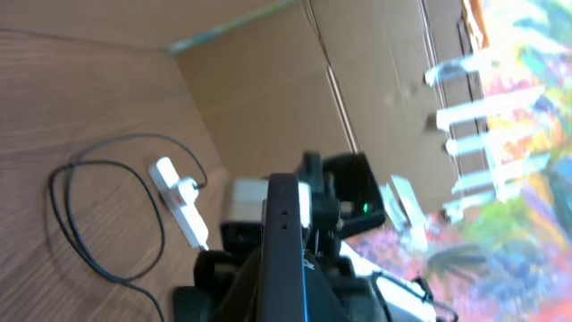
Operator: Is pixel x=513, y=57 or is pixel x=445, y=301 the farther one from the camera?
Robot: I think pixel x=445, y=301.
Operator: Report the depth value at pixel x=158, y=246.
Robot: Depth: 53.6 cm.
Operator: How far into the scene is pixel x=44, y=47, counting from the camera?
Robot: Somewhere near 44.1 cm.
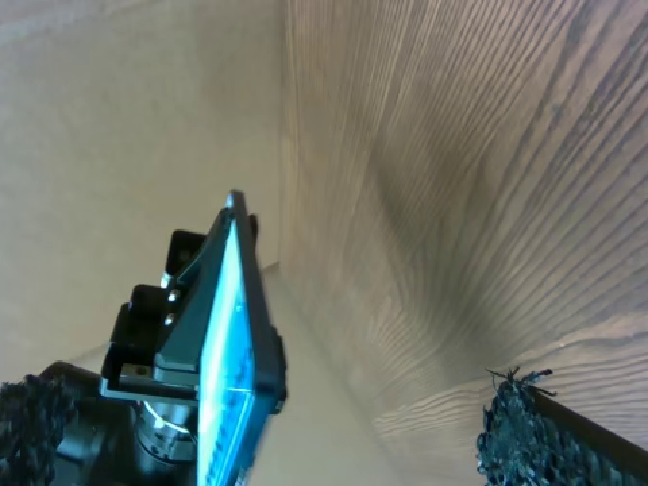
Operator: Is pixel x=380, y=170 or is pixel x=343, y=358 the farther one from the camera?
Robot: I think pixel x=343, y=358.
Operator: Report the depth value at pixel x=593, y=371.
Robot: Depth: 29.9 cm.
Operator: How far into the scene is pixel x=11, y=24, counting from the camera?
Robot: Somewhere near 30.3 cm.
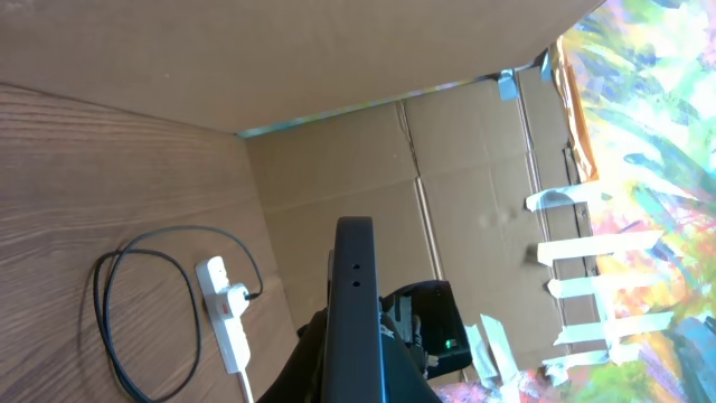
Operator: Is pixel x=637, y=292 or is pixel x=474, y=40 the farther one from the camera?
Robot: I think pixel x=637, y=292.
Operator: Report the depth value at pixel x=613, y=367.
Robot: Depth: 101.7 cm.
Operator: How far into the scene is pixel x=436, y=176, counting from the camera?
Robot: Somewhere near 98.1 cm.
